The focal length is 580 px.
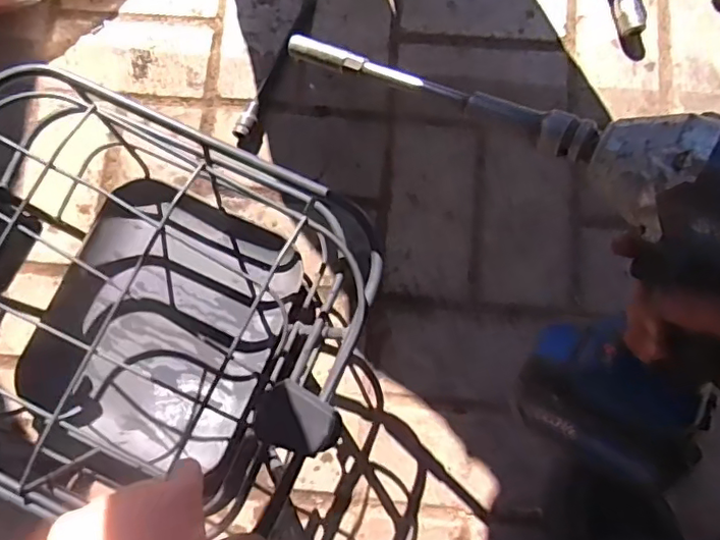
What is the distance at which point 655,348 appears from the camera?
35.3 cm

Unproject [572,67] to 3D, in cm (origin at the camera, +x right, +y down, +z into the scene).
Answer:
(22.7, -21.9, 64.1)

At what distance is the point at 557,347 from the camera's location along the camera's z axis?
0.411 m

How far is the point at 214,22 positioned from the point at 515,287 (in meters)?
0.444

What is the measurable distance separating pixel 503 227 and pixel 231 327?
302 mm

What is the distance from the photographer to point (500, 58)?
2.150 ft

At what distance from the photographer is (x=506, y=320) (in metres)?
0.604

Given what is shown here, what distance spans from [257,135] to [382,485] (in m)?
0.380

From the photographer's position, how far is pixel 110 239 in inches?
22.34

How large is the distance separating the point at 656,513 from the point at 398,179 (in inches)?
15.15

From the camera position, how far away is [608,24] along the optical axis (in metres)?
0.647

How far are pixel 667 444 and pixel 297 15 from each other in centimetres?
54.2

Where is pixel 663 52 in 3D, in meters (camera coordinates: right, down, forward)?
(0.325, -0.236, 0.652)

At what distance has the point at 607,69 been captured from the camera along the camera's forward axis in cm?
64.6

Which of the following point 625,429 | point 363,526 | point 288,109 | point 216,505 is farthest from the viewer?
point 288,109

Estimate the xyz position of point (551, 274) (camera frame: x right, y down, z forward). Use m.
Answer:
(0.194, 0.004, 0.617)

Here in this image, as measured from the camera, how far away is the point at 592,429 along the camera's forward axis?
1.319 ft

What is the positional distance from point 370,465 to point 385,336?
12.5 cm

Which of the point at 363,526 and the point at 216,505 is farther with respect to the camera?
the point at 363,526

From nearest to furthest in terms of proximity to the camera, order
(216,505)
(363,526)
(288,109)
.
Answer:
(216,505) → (363,526) → (288,109)

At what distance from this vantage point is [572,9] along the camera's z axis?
66.0 cm

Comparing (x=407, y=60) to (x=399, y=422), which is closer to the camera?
(x=399, y=422)
